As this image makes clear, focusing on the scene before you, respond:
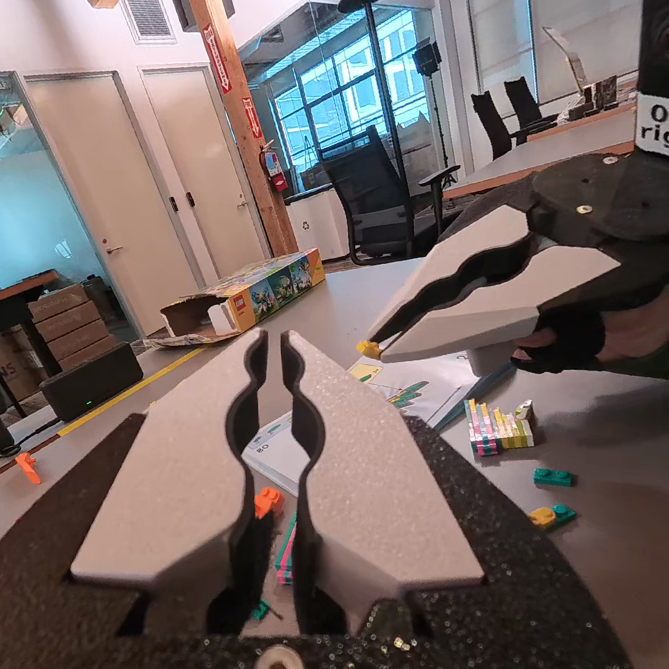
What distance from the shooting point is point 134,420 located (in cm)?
8.7

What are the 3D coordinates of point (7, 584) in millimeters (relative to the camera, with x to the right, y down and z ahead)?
(-47, 36, 53)

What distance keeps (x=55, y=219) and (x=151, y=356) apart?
384.4 cm

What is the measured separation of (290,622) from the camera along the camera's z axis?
18.2cm

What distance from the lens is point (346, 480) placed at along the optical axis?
7.8 cm

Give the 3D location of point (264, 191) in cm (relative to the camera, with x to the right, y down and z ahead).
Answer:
(-64.3, -121.9, 383.5)

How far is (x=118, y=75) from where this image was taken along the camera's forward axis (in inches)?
162.20

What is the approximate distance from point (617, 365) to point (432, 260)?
13.2cm

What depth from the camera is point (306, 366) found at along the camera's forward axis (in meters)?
0.113

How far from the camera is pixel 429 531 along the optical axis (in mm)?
71

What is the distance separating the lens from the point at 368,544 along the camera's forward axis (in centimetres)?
6.7

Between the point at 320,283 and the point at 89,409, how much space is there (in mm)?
470

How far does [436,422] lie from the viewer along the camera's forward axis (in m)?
0.297

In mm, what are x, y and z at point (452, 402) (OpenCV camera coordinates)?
(80, 50, 311)

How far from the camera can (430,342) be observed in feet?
0.636
